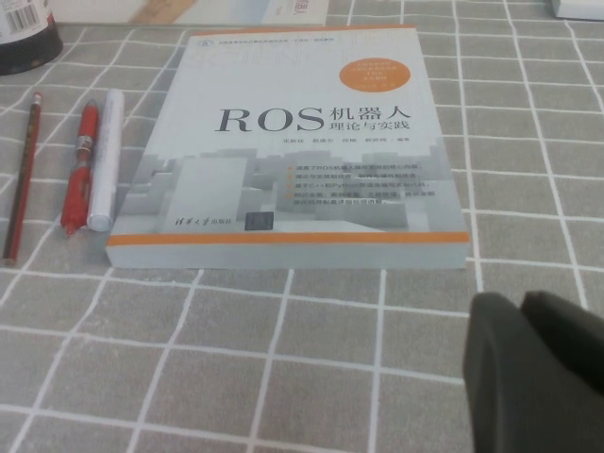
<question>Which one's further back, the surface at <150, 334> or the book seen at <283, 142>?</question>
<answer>The book seen at <283, 142></answer>
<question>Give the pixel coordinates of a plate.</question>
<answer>Not found</answer>
